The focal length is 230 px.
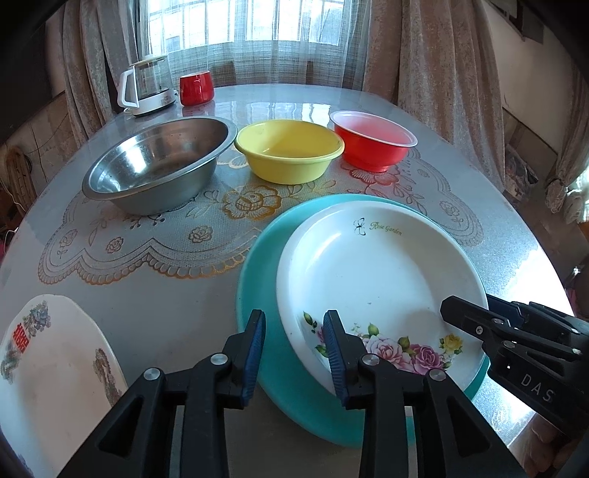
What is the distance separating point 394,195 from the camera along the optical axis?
0.769 ft

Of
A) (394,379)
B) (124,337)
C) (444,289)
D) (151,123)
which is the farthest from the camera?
(151,123)

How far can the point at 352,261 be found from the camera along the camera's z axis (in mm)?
161

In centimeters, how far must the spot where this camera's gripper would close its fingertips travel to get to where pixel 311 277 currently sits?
3.0

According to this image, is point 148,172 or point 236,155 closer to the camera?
point 148,172

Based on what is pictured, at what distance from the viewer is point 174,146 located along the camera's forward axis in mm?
228

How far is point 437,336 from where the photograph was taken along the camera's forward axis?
0.419ft

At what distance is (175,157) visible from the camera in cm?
23.5

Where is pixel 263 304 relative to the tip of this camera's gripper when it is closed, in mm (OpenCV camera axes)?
(-17, -7, 0)

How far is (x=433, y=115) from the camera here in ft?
2.179

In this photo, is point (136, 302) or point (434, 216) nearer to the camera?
point (136, 302)

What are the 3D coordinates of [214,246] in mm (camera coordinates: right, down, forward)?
(-63, -8, 173)

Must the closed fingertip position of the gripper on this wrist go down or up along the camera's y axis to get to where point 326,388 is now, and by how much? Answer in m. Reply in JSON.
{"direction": "down", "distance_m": 0.024}

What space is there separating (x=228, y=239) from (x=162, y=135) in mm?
180

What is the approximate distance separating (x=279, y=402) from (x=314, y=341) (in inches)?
1.55

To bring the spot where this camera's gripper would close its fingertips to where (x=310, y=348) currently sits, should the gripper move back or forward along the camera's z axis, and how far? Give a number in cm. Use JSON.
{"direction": "back", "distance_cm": 2.6}

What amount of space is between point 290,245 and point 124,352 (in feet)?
0.450

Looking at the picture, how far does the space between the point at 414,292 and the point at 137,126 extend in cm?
61.0

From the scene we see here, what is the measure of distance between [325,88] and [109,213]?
73.4 centimetres

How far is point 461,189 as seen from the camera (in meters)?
0.273

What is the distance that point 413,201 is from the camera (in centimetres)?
23.2

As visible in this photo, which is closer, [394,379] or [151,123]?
[394,379]

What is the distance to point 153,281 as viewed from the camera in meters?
0.149

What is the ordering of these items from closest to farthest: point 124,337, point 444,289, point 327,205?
point 124,337, point 444,289, point 327,205

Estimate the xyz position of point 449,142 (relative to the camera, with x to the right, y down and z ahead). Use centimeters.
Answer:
(69.5, -50.9, 72.5)

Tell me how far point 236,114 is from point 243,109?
0.132 feet

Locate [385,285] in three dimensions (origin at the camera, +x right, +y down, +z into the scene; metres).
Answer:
(0.068, 0.021, 0.153)
